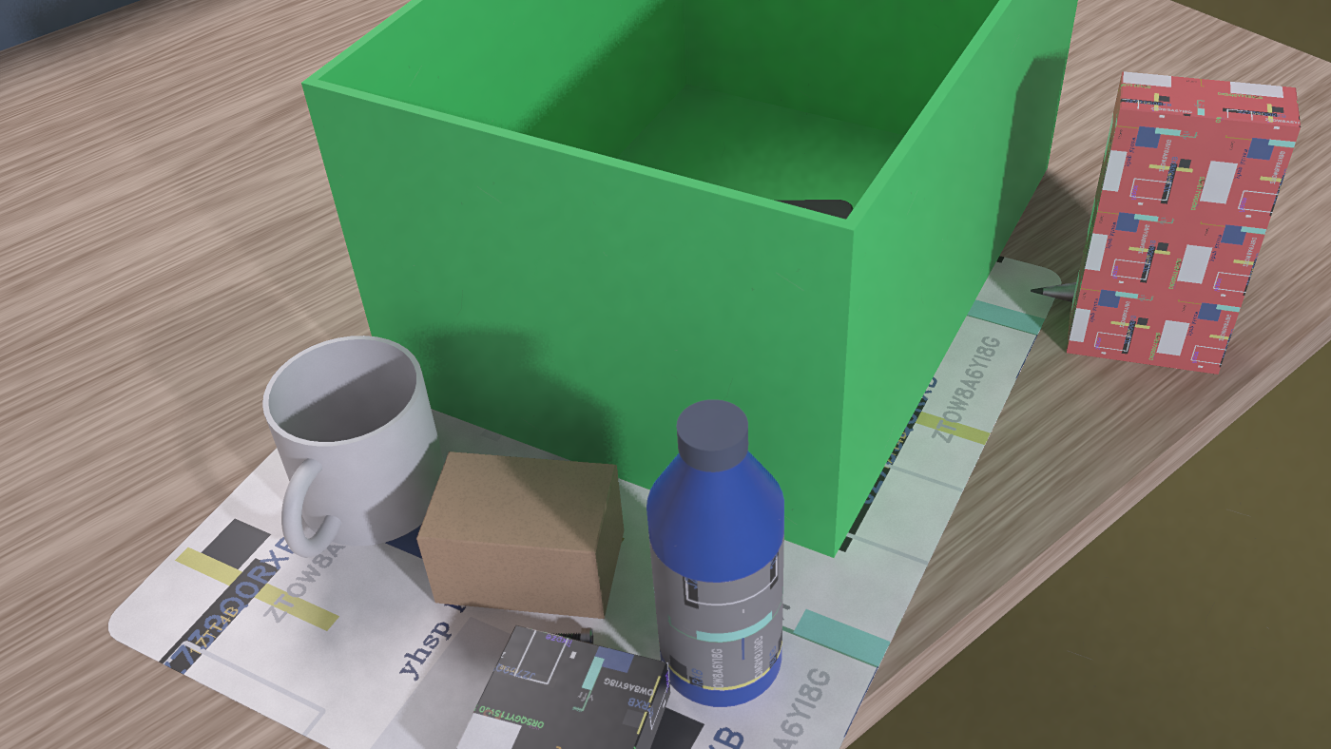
* **depth reading for the spot at <701, 356>:** 64 cm.
* **the mug at <361, 470> z-depth:** 68 cm.
* **farther from camera (the bottle at <717, 560> vs the spot at <95, 535>):** The spot at <95, 535>.
* **camera range gap the spot at <646, 413> over the spot at <778, 590>:** 10 cm.
* **depth reading for the spot at <562, 646>:** 63 cm.
* **which nearer the spot at <684, 83> or the box at <523, 534>:** The box at <523, 534>.
* **estimated depth of the spot at <329, 213>:** 95 cm.
* **the spot at <329, 213> distance from the bottle at <717, 560>:** 52 cm.
